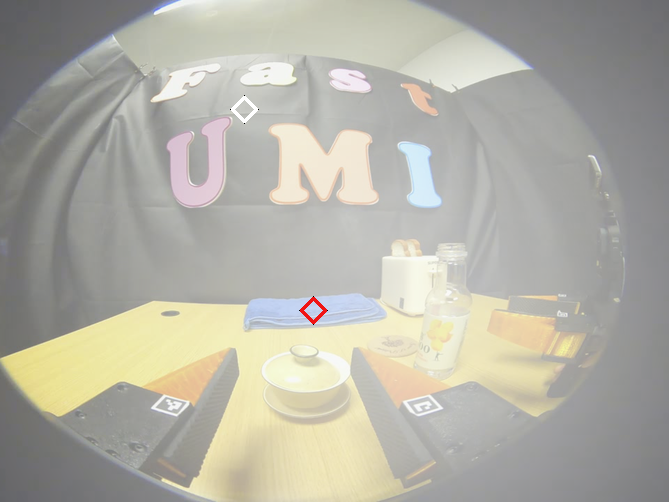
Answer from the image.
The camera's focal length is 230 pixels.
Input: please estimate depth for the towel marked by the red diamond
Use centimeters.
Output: 54.3
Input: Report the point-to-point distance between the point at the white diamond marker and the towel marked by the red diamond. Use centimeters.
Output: 80.0
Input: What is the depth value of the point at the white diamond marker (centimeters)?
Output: 60.3
